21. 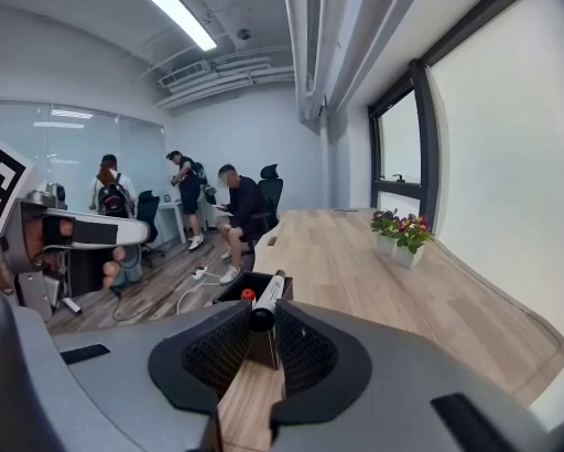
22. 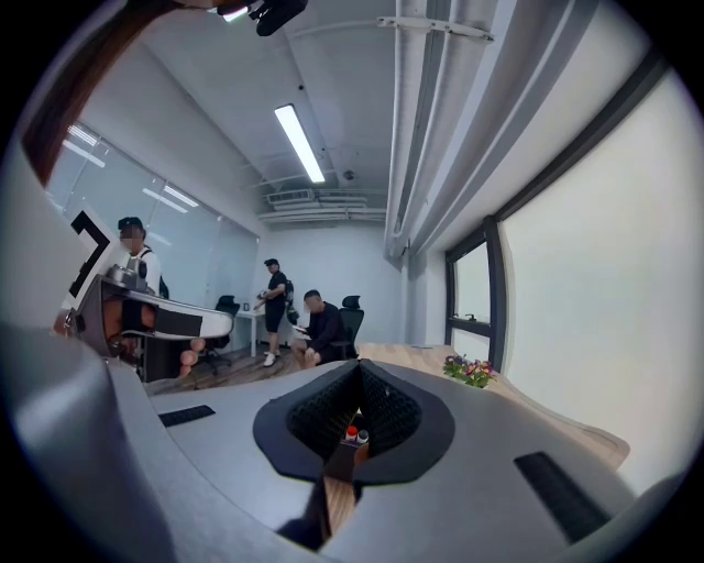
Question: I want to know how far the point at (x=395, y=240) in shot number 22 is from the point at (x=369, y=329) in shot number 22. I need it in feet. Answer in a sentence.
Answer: The straight-line distance between the point at (x=395, y=240) in shot number 22 and the point at (x=369, y=329) in shot number 22 is 5.3 feet.

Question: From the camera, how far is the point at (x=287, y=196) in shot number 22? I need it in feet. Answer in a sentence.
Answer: The point at (x=287, y=196) in shot number 22 sits 9.0 feet from the camera.

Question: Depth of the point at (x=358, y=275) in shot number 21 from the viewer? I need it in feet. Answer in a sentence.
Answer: Relative to the camera, the point at (x=358, y=275) in shot number 21 sits at a depth of 1.4 feet.

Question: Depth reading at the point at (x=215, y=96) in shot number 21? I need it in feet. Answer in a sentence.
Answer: From where the picture was taken, the point at (x=215, y=96) in shot number 21 is about 8.1 feet away.

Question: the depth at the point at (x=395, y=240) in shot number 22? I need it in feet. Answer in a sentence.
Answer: The point at (x=395, y=240) in shot number 22 is at a depth of 8.2 feet.

